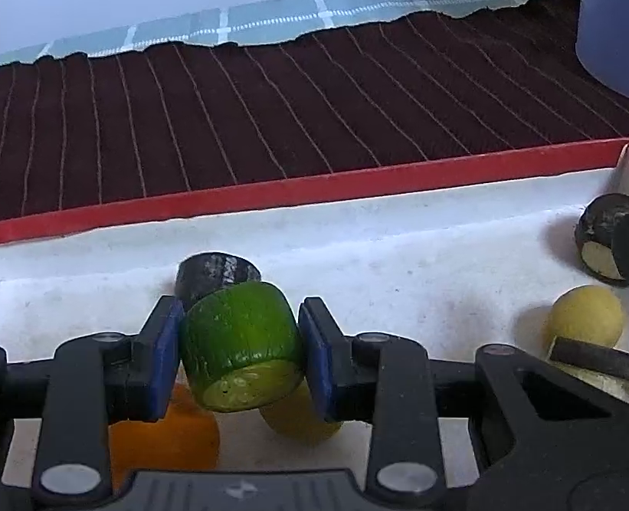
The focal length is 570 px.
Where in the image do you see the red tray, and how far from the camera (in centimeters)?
(169, 203), 23.7 centimeters

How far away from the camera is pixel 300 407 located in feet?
0.571

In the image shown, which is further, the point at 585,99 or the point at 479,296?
the point at 585,99

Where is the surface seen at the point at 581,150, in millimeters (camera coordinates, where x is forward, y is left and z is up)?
(241, -124, 44)

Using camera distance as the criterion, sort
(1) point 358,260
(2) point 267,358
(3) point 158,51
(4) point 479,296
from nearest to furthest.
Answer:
(2) point 267,358
(4) point 479,296
(1) point 358,260
(3) point 158,51

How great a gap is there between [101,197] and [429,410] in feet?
0.861

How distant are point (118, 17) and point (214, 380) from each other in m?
0.767

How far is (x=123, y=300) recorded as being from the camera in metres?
0.240

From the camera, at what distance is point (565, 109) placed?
32.7 centimetres

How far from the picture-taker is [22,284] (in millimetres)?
245

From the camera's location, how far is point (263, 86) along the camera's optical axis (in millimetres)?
375

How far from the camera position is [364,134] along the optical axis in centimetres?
32.5

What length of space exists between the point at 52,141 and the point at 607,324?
0.341 m

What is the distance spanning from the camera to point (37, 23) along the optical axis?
743 millimetres

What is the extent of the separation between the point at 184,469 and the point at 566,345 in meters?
0.121

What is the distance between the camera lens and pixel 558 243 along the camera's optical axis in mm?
241

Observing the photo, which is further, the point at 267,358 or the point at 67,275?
the point at 67,275

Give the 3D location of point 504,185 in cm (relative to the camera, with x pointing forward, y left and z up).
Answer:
(24.6, -8.5, 2.9)
